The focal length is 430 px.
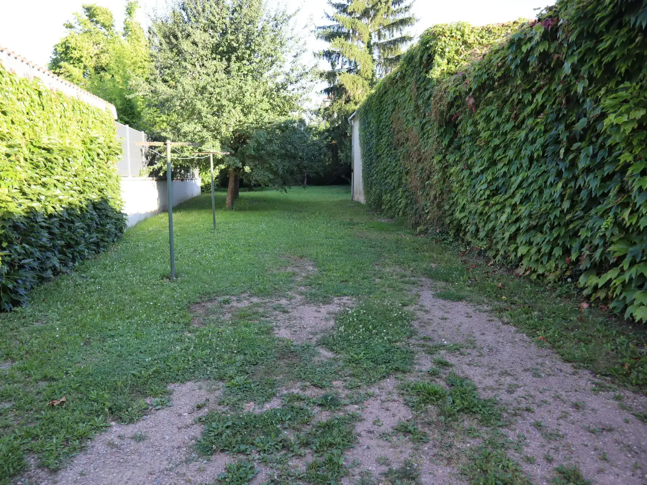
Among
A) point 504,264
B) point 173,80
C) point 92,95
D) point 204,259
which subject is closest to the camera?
point 504,264

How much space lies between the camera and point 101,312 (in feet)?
14.2

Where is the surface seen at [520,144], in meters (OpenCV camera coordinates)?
(2.33, -1.16, 5.23)

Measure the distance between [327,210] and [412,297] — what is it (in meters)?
10.7

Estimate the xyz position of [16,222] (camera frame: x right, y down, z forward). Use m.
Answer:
(-3.27, -0.22, 4.50)

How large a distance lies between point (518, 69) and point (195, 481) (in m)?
5.22

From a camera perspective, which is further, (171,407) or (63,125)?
(63,125)

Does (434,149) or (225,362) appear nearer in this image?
(225,362)

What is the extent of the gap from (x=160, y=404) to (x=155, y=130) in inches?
610

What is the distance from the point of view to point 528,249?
5.02m

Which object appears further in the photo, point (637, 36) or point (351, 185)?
point (351, 185)

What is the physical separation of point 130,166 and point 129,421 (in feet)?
32.8

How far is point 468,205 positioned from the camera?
670 cm

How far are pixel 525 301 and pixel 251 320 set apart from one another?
2.80 meters

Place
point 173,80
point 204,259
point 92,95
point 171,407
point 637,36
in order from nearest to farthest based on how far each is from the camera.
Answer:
point 171,407 → point 637,36 → point 204,259 → point 92,95 → point 173,80

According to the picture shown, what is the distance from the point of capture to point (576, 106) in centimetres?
424

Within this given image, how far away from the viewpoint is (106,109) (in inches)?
342

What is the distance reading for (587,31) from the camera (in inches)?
149

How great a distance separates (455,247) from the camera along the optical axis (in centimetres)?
743

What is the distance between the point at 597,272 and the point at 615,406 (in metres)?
1.80

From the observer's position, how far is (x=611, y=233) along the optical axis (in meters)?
3.70

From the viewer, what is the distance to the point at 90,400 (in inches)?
106

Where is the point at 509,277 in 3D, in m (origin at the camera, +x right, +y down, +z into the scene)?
(2.28, 0.42, 5.40)
